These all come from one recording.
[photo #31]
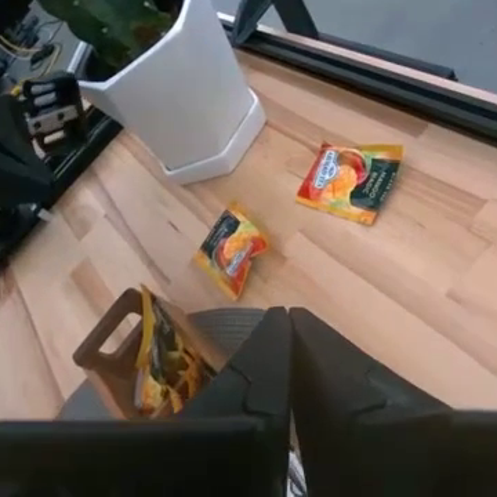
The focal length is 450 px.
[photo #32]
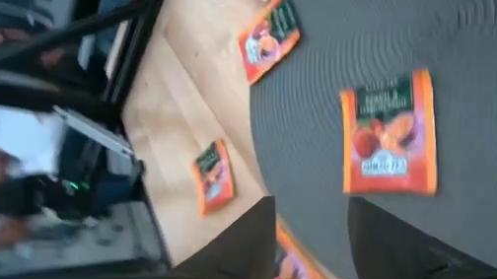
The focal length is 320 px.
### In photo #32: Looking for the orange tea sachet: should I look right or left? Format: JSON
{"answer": "right"}

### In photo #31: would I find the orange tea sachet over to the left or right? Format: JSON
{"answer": "right"}

